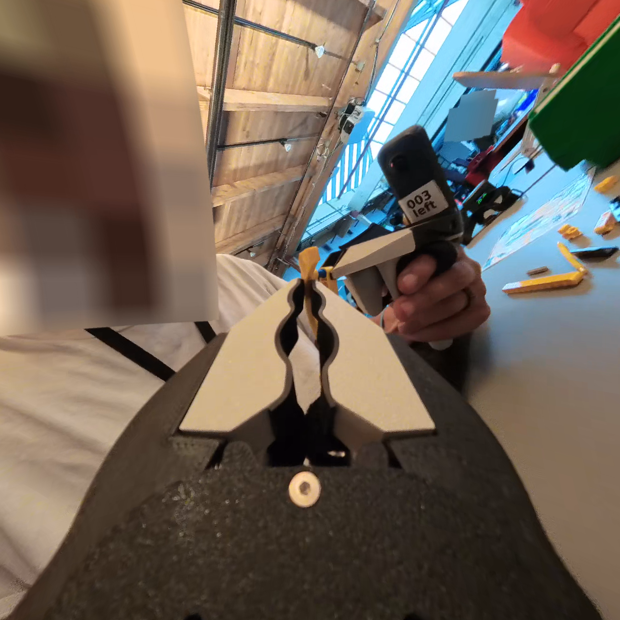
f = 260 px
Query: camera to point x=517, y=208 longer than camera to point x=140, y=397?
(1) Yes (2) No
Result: 1
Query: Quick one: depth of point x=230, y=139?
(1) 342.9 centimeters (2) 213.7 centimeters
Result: 1
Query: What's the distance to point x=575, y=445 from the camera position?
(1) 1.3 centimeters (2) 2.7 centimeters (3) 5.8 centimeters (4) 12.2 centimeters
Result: 4
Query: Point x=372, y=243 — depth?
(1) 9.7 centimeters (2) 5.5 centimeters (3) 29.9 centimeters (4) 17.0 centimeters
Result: 4
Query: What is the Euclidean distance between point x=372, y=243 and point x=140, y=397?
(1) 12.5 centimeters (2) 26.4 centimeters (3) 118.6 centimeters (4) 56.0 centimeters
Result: 2
